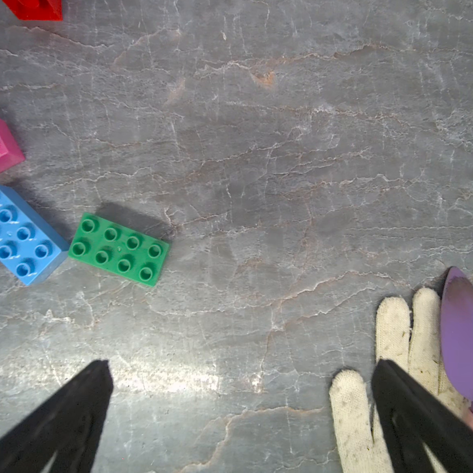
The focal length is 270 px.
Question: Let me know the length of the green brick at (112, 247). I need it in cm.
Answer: 6.4 cm

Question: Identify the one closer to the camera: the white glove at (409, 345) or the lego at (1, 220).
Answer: the lego

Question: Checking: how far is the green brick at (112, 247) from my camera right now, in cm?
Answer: 19.6 cm

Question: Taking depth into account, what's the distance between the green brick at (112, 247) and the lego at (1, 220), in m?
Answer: 0.073 m

